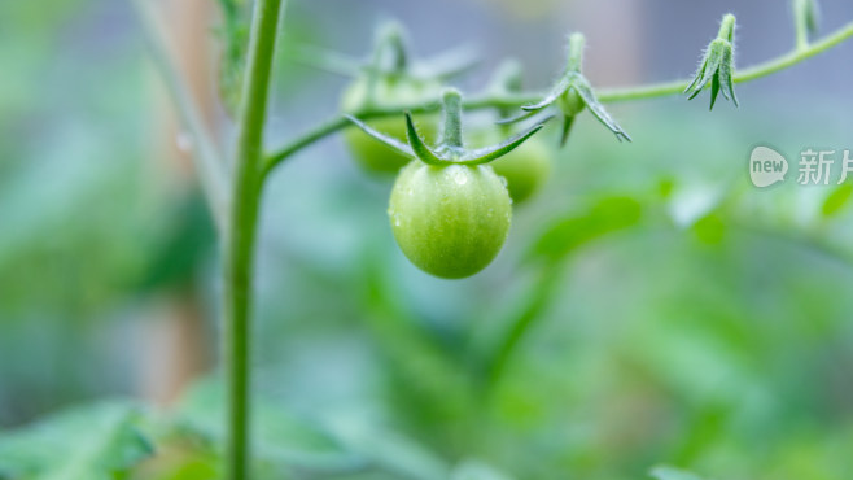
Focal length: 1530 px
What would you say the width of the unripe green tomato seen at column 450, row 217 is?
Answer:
It measures about 1.9 cm.
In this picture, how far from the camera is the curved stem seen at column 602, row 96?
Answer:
Maybe 24.5 cm.
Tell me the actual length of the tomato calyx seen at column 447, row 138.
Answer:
Around 2.9 cm long.
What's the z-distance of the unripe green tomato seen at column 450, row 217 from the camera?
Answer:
23.1 cm from the camera.
